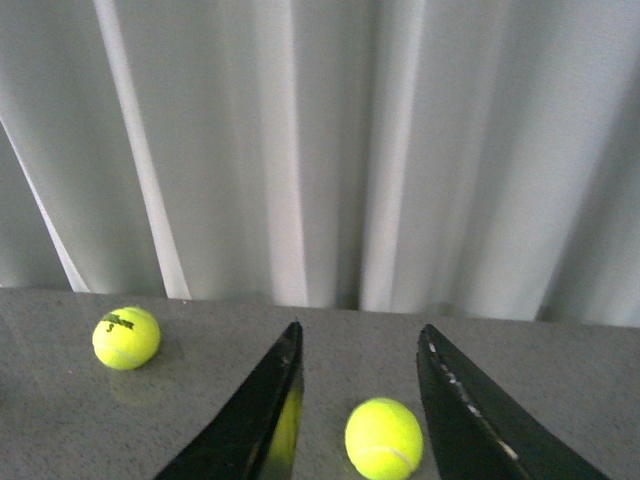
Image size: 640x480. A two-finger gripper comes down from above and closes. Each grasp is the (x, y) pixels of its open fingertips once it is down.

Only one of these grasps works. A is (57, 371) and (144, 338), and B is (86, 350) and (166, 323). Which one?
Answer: B

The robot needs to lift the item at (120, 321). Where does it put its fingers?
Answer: [[85, 346], [167, 333]]

